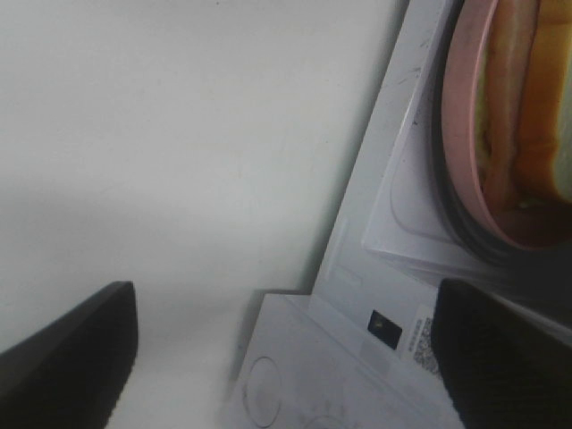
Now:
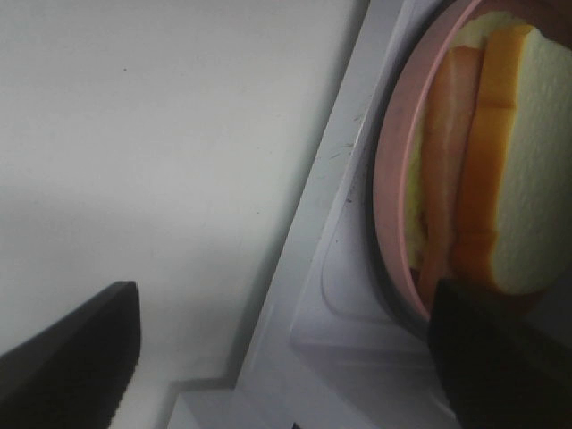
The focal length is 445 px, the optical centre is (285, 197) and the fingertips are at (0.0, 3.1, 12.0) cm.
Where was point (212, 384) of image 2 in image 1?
[291, 292]
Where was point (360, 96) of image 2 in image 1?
[425, 23]
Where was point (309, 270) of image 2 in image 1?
[380, 186]
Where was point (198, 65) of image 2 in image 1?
out of view
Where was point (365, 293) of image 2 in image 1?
[430, 214]
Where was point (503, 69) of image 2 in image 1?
out of view
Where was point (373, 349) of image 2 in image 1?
[437, 262]
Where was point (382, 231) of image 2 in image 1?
[451, 142]
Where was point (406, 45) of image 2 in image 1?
out of view
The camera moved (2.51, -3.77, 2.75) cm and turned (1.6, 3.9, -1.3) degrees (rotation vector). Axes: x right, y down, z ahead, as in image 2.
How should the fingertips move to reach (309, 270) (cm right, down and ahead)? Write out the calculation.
Match in image 1: (380, 186)
Lens distortion: small
Without the rotation = (380, 186) rotated by (-1.6, -3.9, 1.3) degrees = (349, 200)
Parallax in y = 200 − 270 = -70 px
Pixels from centre = 200 − 197 = 3 px
Depth = (focal length × move down − pixels from centre × move ahead) / parallax = (445 × (-3.77) − 3 × 2.75) / (-70) = (-1677.65 − 8.25) / (-70) = -1685.9 / (-70) = 24.1 cm
Right of the camera = (x − centre x) × depth / focal length = (309 − 285) × 24.1 / 445 = 1.3 cm
Down from the camera = (y − centre y) × depth / focal length = (270 − 197) × 24.1 / 445 = 4.0 cm
From the fingertips = (right, down, depth) − fingertips = (1.3, 4.0, 24.1) − (0.0, 3.1, 12.0) = (1.3, 0.9, 12.1) cm
Between the fingers? no
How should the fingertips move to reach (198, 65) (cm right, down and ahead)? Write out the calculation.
Match in image 1: out of view, so can't triangulate
Depth by eye ≈ 23.5 cm
Right of the camera = (x − centre x) × depth / focal length = (198 − 285) × 23.5 / 445 = -4.6 cm
Down from the camera = (y − centre y) × depth / focal length = (65 − 197) × 23.5 / 445 = -7.0 cm
From the fingertips = (right, down, depth) − fingertips = (-4.6, -7.0, 23.5) − (0.0, 3.1, 12.0) = (-4.6, -10.1, 11.5) cm
Between the fingers? no
